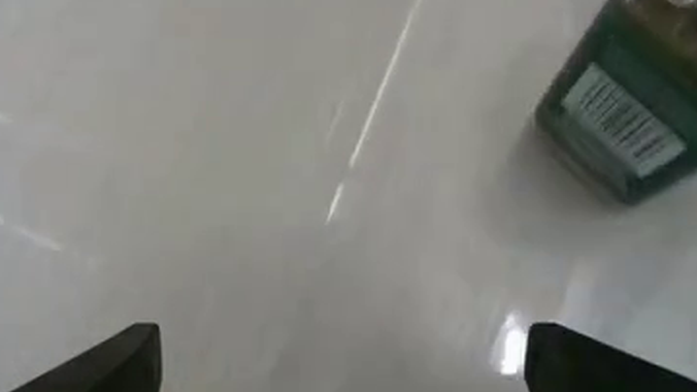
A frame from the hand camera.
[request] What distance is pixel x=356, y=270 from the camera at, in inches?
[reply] 8.0 in.
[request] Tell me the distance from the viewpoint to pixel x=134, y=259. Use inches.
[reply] 8.1 in.
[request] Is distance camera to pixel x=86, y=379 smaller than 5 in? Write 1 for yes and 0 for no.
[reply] 1
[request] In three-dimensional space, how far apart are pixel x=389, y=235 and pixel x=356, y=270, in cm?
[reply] 1.6 cm.
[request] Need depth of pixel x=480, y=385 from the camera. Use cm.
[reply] 19.3 cm.
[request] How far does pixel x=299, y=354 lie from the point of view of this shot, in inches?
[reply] 7.7 in.
